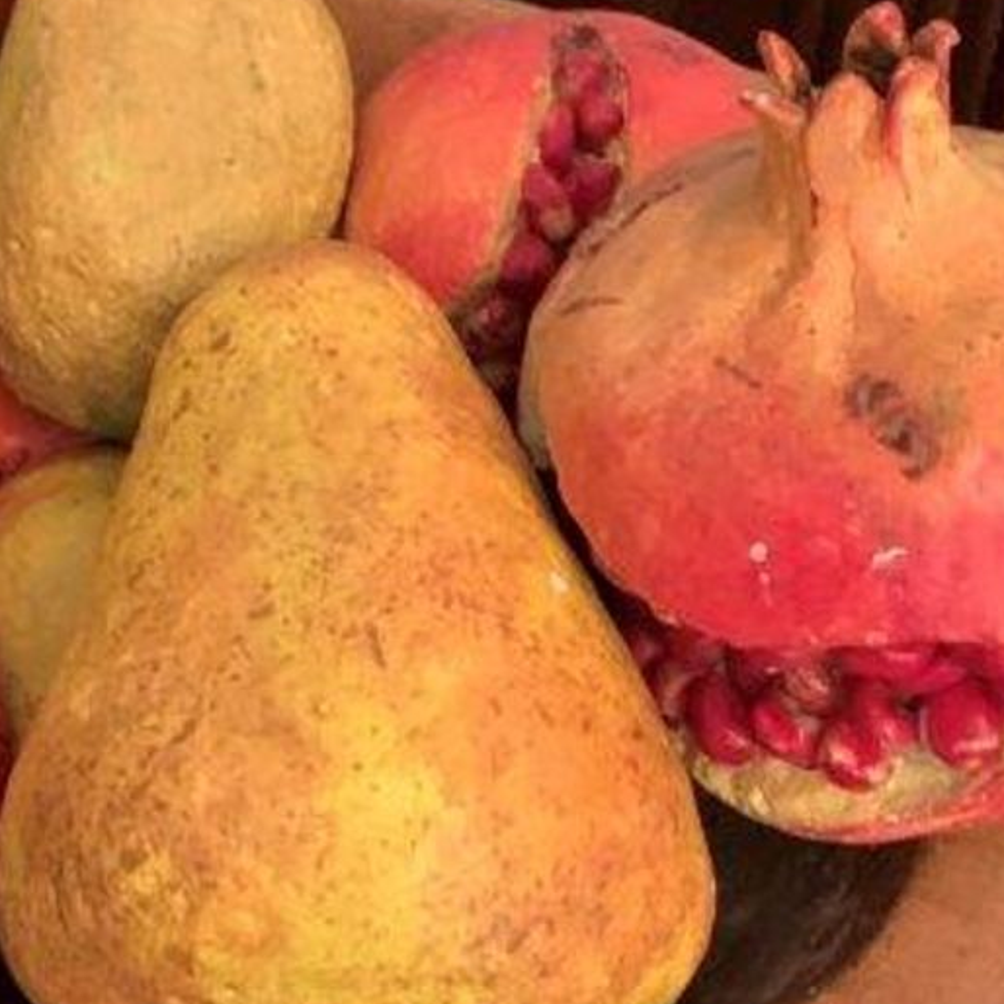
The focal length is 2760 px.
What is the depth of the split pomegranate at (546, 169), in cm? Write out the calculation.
Endpoints: (742, 66), (477, 370)
Actual span ≈ 7.1 cm
Apparent span = √((742 - 477)² + (370 - 66)²) = 403 px
Depth = focal length · actual span / apparent span = 2760 · 7.1 / 403 = 48.6 cm
